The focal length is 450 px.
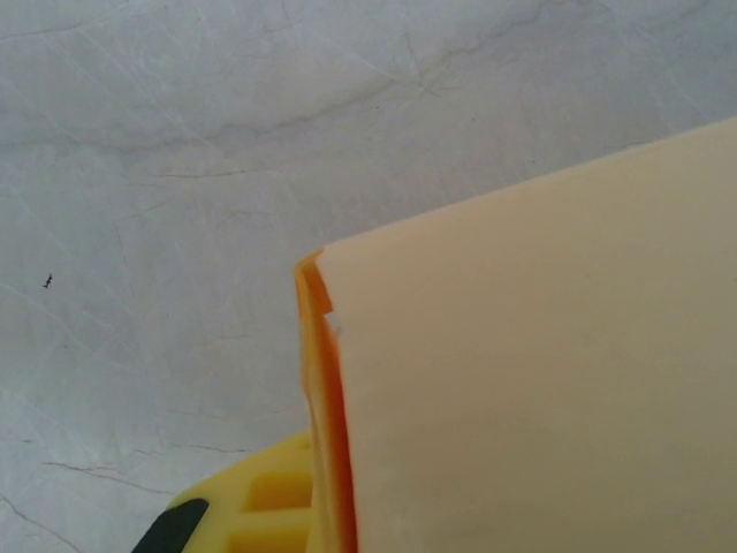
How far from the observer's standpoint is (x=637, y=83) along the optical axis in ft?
0.516

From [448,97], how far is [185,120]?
0.093 metres

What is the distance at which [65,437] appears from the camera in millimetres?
140

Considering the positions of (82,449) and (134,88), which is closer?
(82,449)

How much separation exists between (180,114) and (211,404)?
10.1 centimetres

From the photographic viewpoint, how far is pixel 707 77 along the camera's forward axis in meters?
0.157

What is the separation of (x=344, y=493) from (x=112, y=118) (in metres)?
0.157

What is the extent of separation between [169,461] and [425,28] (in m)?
0.171

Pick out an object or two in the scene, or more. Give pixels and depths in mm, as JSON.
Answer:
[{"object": "box", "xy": [530, 369], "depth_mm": 49}]

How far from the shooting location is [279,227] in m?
0.151

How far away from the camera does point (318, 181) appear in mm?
154

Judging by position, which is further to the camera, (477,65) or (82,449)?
(477,65)

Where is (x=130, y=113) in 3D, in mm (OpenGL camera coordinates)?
(-83, 59, -160)

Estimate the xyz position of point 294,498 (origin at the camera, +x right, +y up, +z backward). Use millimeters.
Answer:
(-11, -34, -70)

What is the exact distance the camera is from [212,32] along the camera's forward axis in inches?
6.52

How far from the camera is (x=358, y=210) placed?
0.151 metres

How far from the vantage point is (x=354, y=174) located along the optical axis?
6.05 inches
